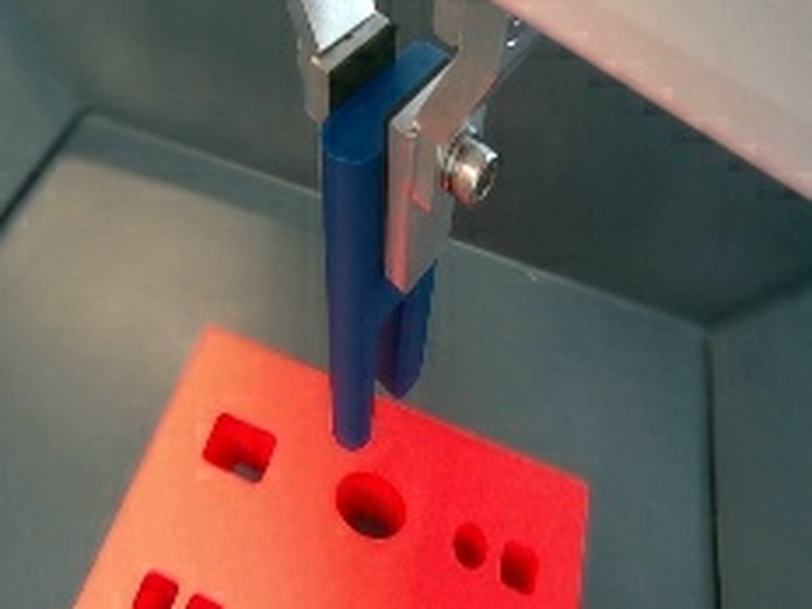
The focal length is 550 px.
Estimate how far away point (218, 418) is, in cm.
30.6
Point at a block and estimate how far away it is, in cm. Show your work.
Position in the image: (302, 593)
Endpoints: (99, 557), (580, 593)
Apparent size = √((580 - 99)² + (593 - 557)²) = 482 px
Physical size ≈ 24.0 cm
Distance from the camera = focal length × physical size / apparent size = 550 × 24.0 / 482 = 27.4 cm
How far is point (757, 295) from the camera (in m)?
0.377
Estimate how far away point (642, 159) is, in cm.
36.1
